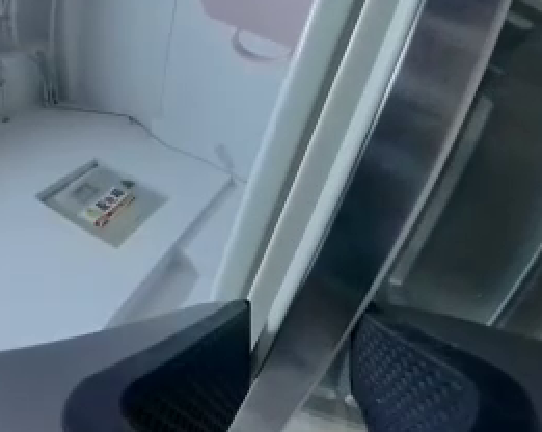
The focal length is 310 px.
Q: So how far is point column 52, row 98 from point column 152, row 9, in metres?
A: Roughly 1.08 m.
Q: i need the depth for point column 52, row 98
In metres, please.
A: I'd estimate 2.00 m.
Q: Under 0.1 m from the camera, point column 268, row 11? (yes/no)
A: no
